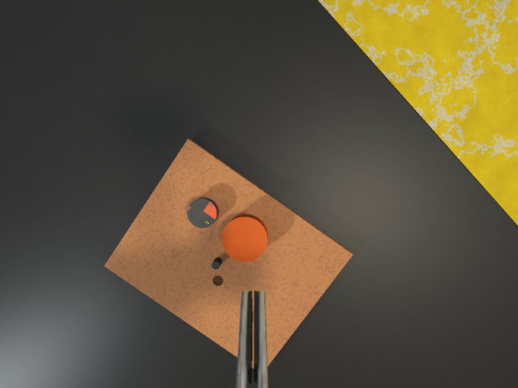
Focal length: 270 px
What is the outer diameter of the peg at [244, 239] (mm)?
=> 39 millimeters
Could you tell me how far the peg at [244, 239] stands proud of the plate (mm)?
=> 14 millimeters
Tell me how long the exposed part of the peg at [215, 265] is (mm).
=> 12 millimeters
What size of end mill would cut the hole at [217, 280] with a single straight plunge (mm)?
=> 10 millimeters
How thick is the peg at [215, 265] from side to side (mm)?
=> 7 millimeters
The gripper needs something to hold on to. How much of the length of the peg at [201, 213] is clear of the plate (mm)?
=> 10 millimeters
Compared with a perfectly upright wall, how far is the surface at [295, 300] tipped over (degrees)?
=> 90 degrees
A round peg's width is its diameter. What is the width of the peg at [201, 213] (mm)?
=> 26 millimeters
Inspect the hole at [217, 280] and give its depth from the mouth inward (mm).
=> 4 millimeters
